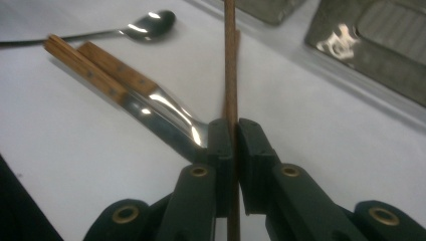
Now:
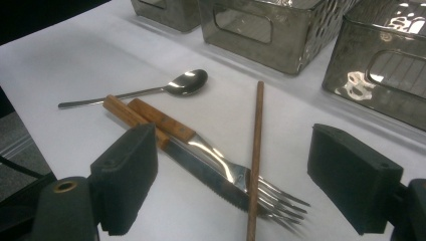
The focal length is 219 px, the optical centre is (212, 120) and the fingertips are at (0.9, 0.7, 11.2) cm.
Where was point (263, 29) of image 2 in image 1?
out of view
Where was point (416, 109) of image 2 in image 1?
[396, 70]
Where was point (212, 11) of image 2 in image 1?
out of view
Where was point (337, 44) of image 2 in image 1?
out of view
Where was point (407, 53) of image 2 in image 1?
[400, 2]
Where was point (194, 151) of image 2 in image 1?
[156, 107]
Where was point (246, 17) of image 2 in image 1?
out of view
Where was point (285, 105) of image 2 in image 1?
[262, 60]
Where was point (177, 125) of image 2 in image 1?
[136, 76]
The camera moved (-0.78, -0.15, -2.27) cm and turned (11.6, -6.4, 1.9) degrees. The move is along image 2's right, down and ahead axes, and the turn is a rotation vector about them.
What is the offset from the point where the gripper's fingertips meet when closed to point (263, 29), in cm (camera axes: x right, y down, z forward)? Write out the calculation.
Match in image 1: out of view, so can't triangulate
Depth by eye ~ 23.3 cm
Right of the camera = (x - centre x) * depth / focal length = (263 - 212) * 23.3 / 219 = 5.4 cm
Down from the camera = (y - centre y) * depth / focal length = (29 - 120) * 23.3 / 219 = -9.7 cm
Offset = (right, down, depth) - fingertips = (5.4, -9.7, 23.3) - (0.9, 0.7, 11.2) = (4.5, -10.4, 12.1) cm
If I closed now, would that point be between the fingertips? no
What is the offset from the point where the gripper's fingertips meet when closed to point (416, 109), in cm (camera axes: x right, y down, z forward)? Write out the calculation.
Match in image 1: (396, 70)
Lens distortion: small
With the camera's turn undone = (396, 70) rotated by (-11.6, 6.4, -1.9) degrees = (434, 105)
Parallax in x = 434 - 416 = 18 px
Pixels from centre = 434 - 212 = 222 px
Depth = (focal length * move right - pixels from centre * move ahead) / parallax = (219 * (-0.78) - 222 * (-2.27)) / 18 = (-170.82 - (-503.94)) / 18 = 333.12 / 18 = 18.5 cm
Right of the camera ~ 17.4 cm
Down from the camera ~ -0.9 cm
Offset = (right, down, depth) - fingertips = (17.4, -0.9, 18.5) - (0.9, 0.7, 11.2) = (16.5, -1.6, 7.3) cm
If I closed now, would that point be between the fingertips? no
